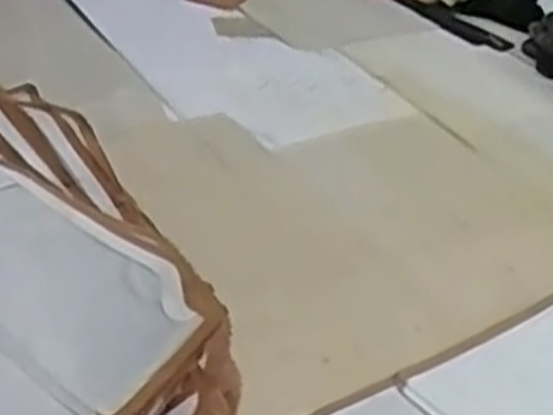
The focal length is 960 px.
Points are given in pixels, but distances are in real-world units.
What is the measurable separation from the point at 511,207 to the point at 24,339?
1.525ft

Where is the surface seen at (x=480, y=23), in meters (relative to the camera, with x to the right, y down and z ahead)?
(0.272, -0.247, 1.312)

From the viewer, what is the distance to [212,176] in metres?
0.92

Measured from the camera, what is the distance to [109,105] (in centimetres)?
93.6

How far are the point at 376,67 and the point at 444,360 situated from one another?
48.4 cm

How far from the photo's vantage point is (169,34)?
1114 mm

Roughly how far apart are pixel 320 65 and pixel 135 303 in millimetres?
536

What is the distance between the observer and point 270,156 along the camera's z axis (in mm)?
919

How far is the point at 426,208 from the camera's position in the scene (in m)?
0.81

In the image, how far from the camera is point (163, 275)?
0.60 m

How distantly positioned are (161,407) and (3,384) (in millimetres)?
86

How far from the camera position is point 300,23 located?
1266 mm

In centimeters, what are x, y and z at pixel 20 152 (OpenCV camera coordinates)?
(-20.2, -4.4, 74.3)

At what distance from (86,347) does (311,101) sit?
522 millimetres

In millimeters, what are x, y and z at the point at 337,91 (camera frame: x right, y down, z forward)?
(63, -121, 1011)

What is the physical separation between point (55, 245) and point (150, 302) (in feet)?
0.27

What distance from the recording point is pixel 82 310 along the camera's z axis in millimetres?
573

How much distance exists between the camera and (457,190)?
0.84 m
